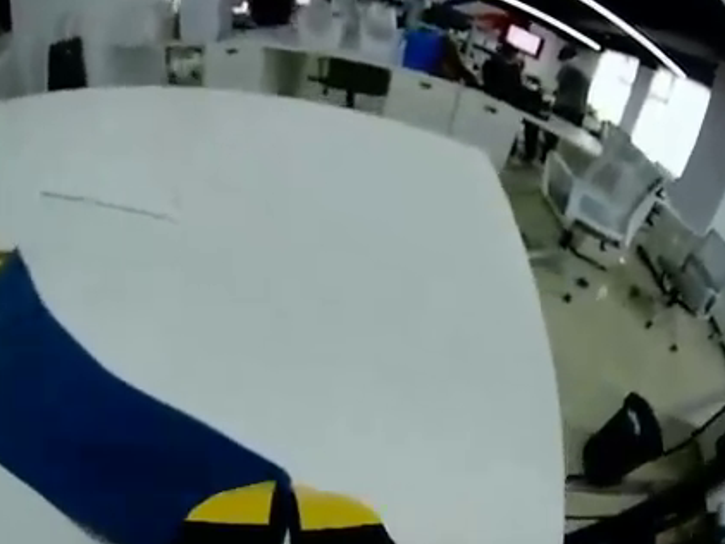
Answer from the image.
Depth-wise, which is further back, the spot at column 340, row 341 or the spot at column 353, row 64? spot at column 353, row 64
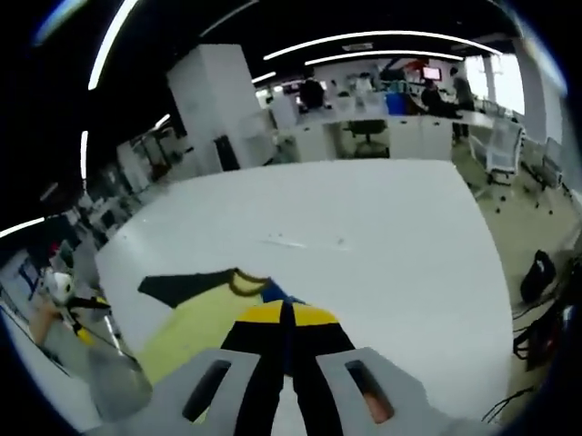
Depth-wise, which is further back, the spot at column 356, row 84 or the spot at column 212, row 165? spot at column 356, row 84
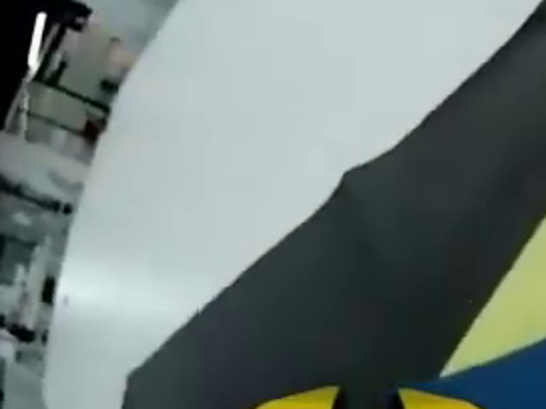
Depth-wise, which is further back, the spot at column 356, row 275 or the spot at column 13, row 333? spot at column 13, row 333
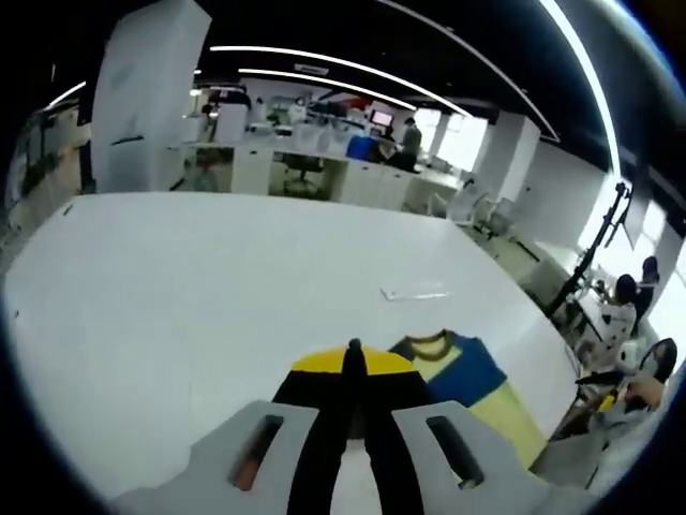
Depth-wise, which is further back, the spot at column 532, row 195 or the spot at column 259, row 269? spot at column 532, row 195
